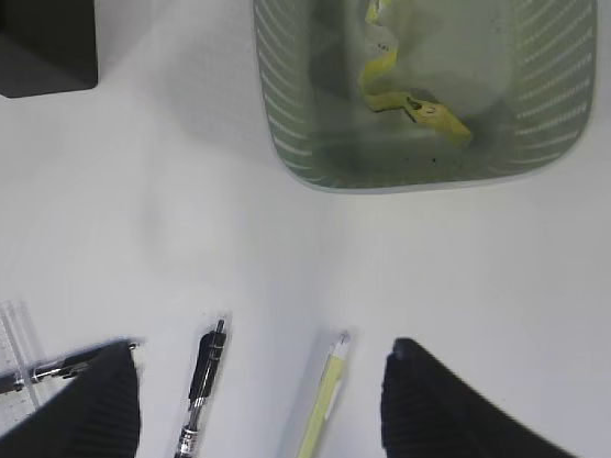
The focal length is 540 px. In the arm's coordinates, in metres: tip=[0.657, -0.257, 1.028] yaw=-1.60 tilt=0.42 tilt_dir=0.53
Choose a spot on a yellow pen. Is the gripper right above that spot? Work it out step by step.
Yellow pen: pixel (331, 379)
Where the gripper would land: (334, 256)
Gap right in the picture ≈ 0.000 m
Gap up in the picture ≈ -0.075 m
Picture right, in the arm's axes = (cos(yaw), sin(yaw)) = (cos(-1.60), sin(-1.60)) = (-0.029, -1.000)
Picture up, in the arm's axes = (-sin(yaw), cos(yaw)) = (1.000, -0.029)
Move = gap right × picture right + gap up × picture up = 0.000 × (-0.029, -1.000) + (-0.075) × (1.000, -0.029) = (-0.075, 0.002) m
Target = tip + move = (0.657, -0.257) + (-0.075, 0.002) = (0.582, -0.255) m
Distance to move = √((-0.075)² + 0.002²) = 0.075 m
Lined up (within 0.02 m)? 0.075 ≥ 0.02, so no
